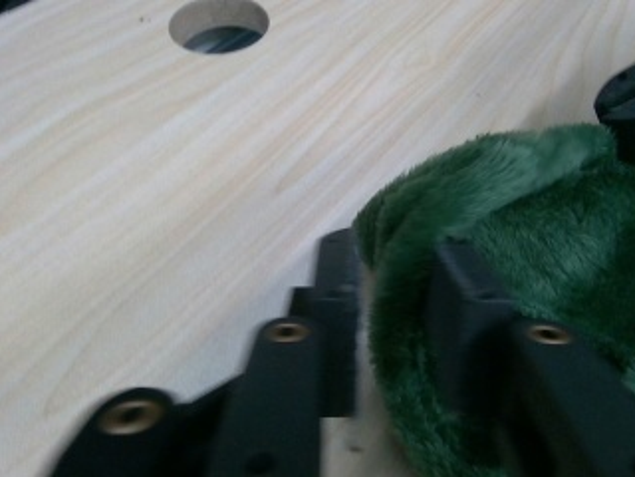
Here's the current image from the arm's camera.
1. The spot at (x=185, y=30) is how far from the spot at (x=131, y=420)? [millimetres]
223 mm
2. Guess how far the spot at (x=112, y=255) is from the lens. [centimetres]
15.8 cm
